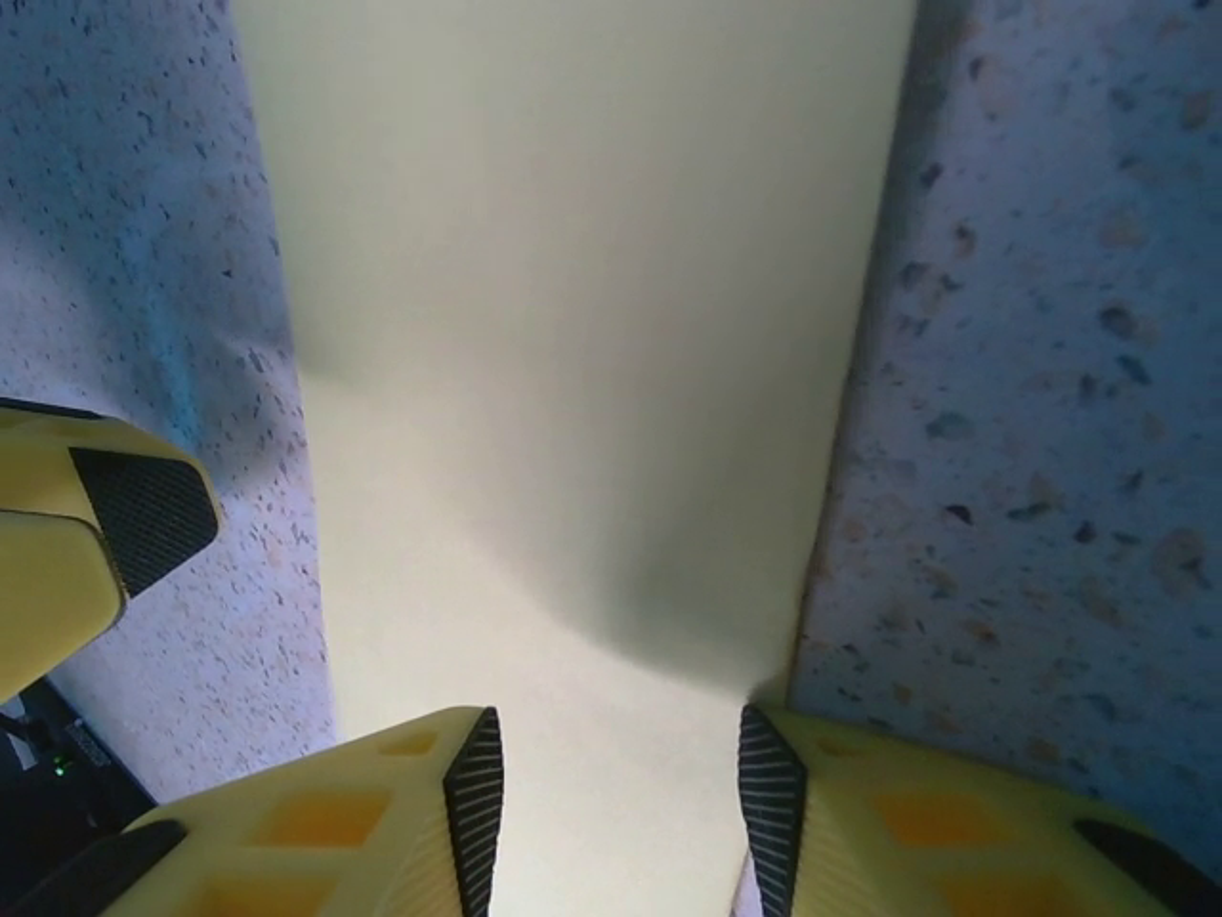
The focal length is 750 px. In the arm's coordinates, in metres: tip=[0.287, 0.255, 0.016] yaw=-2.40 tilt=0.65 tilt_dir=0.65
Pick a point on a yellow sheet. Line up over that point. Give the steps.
Yellow sheet: pixel (575, 220)
Going straight down, the gripper lands at: (667, 701)
Error right in the image: about -0.013 m
Error up in the image: about 0.060 m
Image right, in the arm's axes = (cos(yaw), sin(yaw)) = (cos(-2.40), sin(-2.40)) = (-0.737, -0.675)
Image up, in the arm's axes = (-sin(yaw), cos(yaw)) = (0.675, -0.737)
Move = error right * image right + error up * image up = -0.013 * (-0.737, -0.675) + 0.060 * (0.675, -0.737) = (0.050, -0.035) m
Target = tip + move = (0.287, 0.255) + (0.050, -0.035) = (0.337, 0.220) m
Distance to move = sqrt(0.050^2 + (-0.035)^2) = 0.061 m
Already lined up (within 0.02 m)? 0.061 >= 0.02, so no
